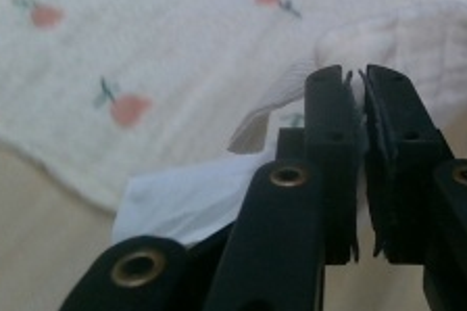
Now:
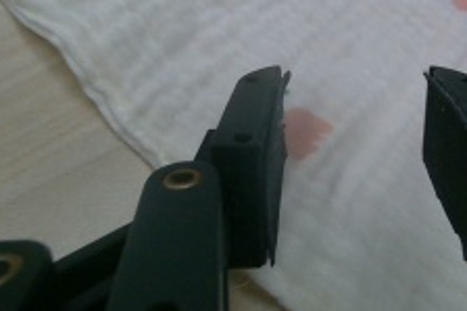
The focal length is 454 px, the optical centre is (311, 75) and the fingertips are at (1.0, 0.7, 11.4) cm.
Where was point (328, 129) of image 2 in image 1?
[150, 104]
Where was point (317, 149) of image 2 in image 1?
[141, 118]
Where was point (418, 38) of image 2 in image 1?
[225, 32]
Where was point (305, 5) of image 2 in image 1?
[134, 29]
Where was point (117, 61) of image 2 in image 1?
out of view
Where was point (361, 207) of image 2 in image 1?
[176, 147]
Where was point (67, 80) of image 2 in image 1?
out of view
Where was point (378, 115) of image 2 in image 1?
[191, 88]
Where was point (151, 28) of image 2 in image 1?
[14, 69]
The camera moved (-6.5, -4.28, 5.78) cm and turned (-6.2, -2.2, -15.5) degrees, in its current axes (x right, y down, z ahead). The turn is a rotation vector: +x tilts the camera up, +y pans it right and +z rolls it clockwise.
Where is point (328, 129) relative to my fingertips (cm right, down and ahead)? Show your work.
Same point in image 1: (150, 104)
Lens distortion: small
Without the rotation = (150, 104) rotated by (6.2, 2.2, 15.5) degrees = (173, 14)
Disparity in x = 173 - 328 = -155 px
Pixels from centre = 173 - 311 = -138 px
Depth = (focal length × move right - pixels from centre × move ahead) / disparity = (454 × (-6.5) - (-138) × 5.78) / (-155) = (-2951 - (-797.64)) / (-155) = -2153.36 / (-155) = 13.9 cm
Right of the camera = (x - centre x) × depth / focal length = (328 - 311) × 13.9 / 454 = 0.5 cm
Down from the camera = (y - centre y) × depth / focal length = (129 - 75) × 13.9 / 454 = 1.7 cm
Offset = (right, down, depth) - fingertips = (0.5, 1.7, 13.9) - (1.0, 0.7, 11.4) = (-0.5, 1.0, 2.5) cm
If I closed now, would that point be between the fingertips? no
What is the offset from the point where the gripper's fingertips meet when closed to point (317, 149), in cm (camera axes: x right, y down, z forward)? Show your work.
Same point in image 1: (141, 118)
Lens distortion: small
Without the rotation = (141, 118) rotated by (6.2, 2.2, 15.5) degrees = (162, 25)
Disparity in x = 162 - 317 = -155 px
Pixels from centre = 162 - 311 = -149 px
Depth = (focal length × move right - pixels from centre × move ahead) / disparity = (454 × (-6.5) - (-149) × 5.78) / (-155) = (-2951 - (-861.22)) / (-155) = -2089.78 / (-155) = 13.5 cm
Right of the camera = (x - centre x) × depth / focal length = (317 - 311) × 13.5 / 454 = 0.2 cm
Down from the camera = (y - centre y) × depth / focal length = (149 - 75) × 13.5 / 454 = 2.2 cm
Offset = (right, down, depth) - fingertips = (0.2, 2.2, 13.5) - (1.0, 0.7, 11.4) = (-0.8, 1.5, 2.1) cm
If I closed now, would that point be between the fingertips? no
